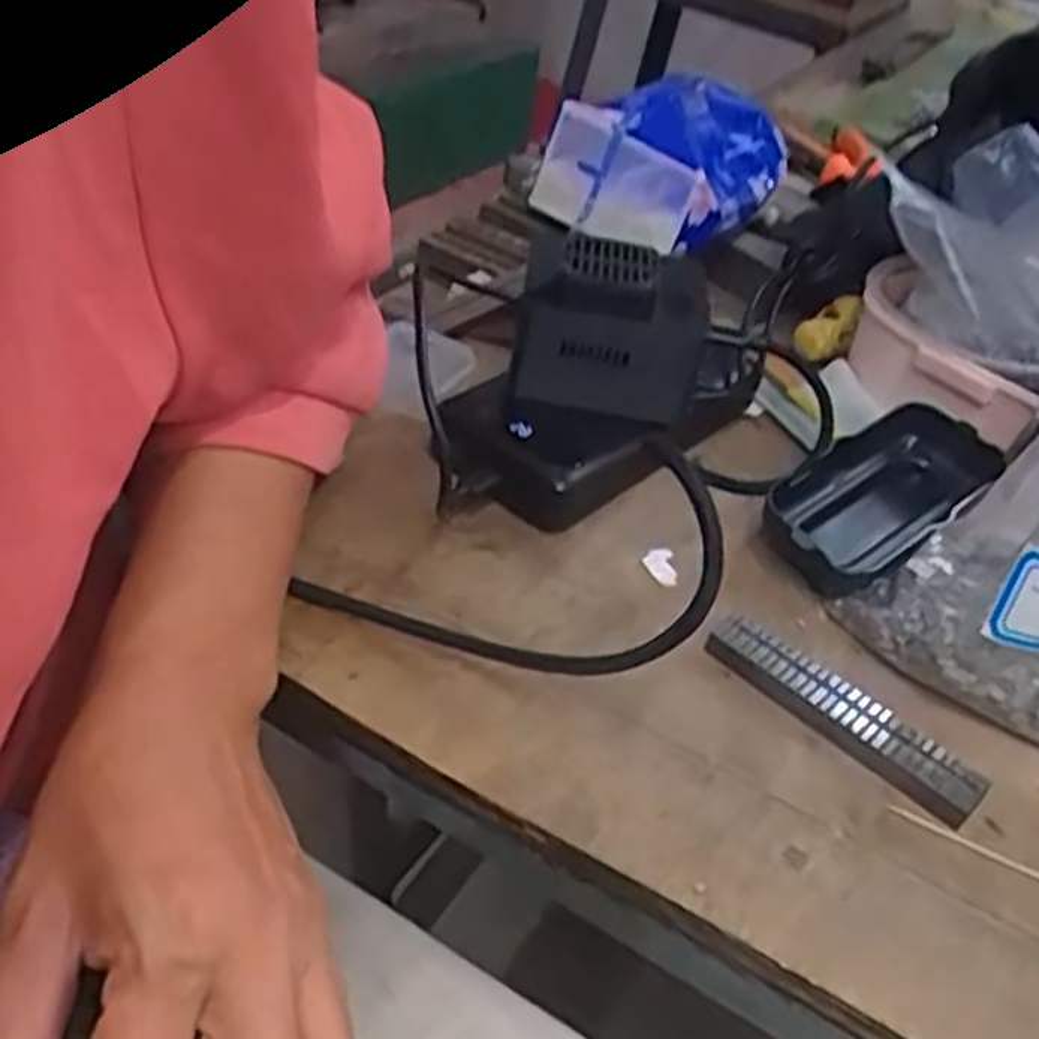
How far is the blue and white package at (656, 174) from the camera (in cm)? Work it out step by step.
Opposite edges: (538, 167), (786, 166)
Physical size ≈ 13.2 cm
Apparent size = √((786 − 538)² + (167 − 166)²) = 248 px
Focal length ≈ 1060 px
Distance from the camera = focal length × physical size / apparent size = 1060 × 13.2 / 248 = 56.4 cm
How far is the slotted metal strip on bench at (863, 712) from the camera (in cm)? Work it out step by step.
Opposite edges: (718, 623), (976, 809)
Physical size ≈ 10.6 cm
Apparent size = √((976 − 718)² + (809 − 623)²) = 318 px
Distance from the camera = focal length × physical size / apparent size = 1060 × 10.6 / 318 = 35.3 cm
